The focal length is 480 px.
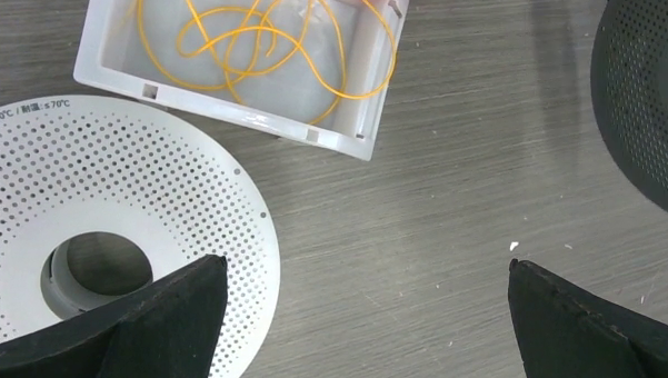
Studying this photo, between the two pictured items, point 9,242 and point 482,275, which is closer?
point 9,242

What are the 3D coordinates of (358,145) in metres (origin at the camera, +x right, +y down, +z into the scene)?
(0.017, -0.029, 0.320)

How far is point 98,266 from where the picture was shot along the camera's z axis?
0.329 m

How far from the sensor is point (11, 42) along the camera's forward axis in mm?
308

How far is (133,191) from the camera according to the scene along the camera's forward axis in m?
0.273

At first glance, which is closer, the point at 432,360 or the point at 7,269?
the point at 7,269

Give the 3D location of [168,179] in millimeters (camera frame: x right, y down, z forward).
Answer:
(-91, -5, 275)

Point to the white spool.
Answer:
[71, 238]

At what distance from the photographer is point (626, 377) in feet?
0.243

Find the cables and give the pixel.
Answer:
(258,33)

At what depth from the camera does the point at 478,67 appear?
1.308 feet

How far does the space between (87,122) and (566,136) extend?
384mm

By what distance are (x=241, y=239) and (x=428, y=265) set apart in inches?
7.06

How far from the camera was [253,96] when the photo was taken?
348 millimetres

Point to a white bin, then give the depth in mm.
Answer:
(226, 109), 270 mm

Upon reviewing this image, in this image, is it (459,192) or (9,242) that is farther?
(459,192)

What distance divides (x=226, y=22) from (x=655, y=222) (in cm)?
45.8

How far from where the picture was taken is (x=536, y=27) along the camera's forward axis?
0.411 meters

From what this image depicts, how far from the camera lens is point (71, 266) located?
0.323m

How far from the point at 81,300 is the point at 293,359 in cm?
16.1
